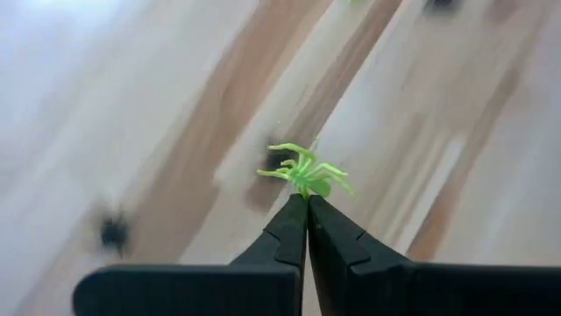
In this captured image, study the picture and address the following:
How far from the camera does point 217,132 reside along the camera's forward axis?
191 mm

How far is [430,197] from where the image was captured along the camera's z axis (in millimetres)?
185

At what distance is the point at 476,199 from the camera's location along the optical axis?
7.26 inches

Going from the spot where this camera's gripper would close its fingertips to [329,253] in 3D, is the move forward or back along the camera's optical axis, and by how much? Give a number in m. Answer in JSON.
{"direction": "back", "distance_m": 0.037}

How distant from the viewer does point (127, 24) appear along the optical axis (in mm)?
202

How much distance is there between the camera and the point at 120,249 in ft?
0.593

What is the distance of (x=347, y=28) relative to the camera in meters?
0.201

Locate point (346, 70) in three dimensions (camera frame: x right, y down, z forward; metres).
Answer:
(0.044, -0.062, 0.197)

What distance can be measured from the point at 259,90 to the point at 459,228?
0.524 feet

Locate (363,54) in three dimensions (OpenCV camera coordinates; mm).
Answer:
(57, -74, 199)

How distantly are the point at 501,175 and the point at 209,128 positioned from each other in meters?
0.197

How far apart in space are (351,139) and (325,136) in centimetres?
1.7

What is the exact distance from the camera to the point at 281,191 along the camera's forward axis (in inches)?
7.31

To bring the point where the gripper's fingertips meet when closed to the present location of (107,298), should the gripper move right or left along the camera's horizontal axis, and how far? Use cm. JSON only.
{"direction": "left", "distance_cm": 3.2}

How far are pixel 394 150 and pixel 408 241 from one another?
0.060 m

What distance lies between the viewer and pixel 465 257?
179mm

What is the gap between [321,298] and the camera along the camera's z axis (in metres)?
0.082

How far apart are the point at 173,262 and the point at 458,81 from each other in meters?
0.227

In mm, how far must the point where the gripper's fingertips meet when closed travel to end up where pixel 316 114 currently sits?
98

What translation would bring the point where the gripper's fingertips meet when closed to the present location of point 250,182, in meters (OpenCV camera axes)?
(-0.031, -0.005, 0.077)

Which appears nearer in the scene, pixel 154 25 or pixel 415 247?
pixel 415 247

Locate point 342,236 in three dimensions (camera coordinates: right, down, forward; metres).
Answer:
(0.015, 0.019, 0.071)

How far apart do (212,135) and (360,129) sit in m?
0.100
